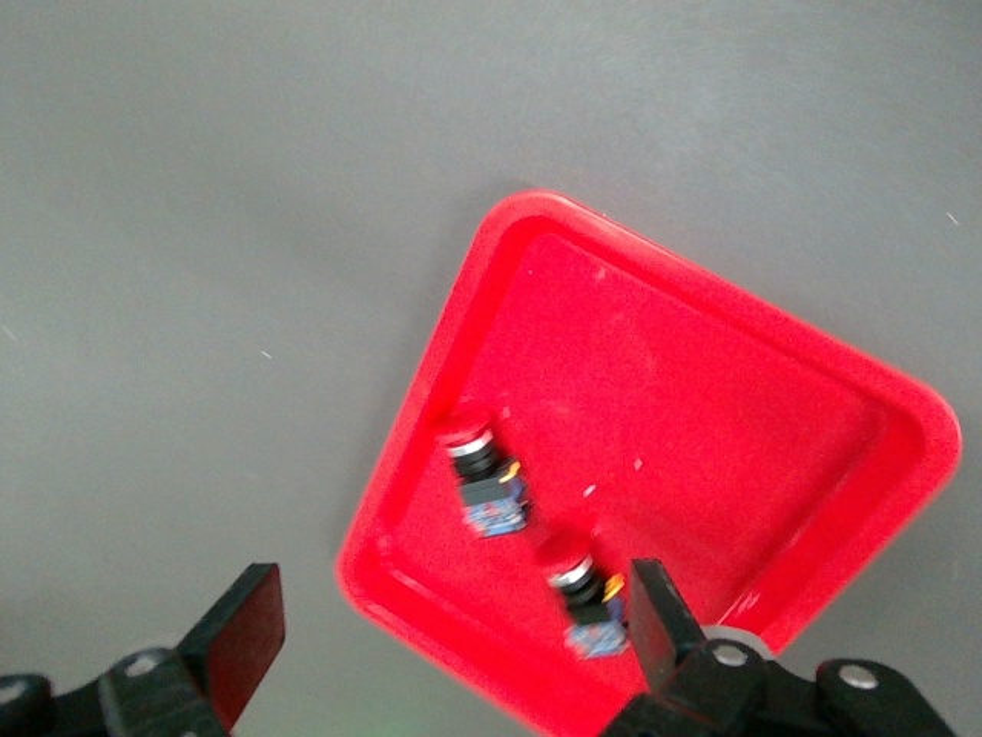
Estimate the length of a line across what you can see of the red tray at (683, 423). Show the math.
Physical span: about 26.7 cm
Edge pixels: (409, 389), (822, 605)
Span in the image = sqrt((822 - 409)^2 + (605 - 389)^2) = 466 px
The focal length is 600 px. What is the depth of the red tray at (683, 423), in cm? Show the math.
Distance from the camera = focal length * physical span / span in the image = 600 * 26.7 / 466 = 34.4 cm
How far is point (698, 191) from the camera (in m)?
0.308
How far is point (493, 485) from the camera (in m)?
0.372
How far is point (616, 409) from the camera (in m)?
0.360
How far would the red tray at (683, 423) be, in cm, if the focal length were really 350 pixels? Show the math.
Distance from the camera = focal length * physical span / span in the image = 350 * 26.7 / 466 = 20.1 cm
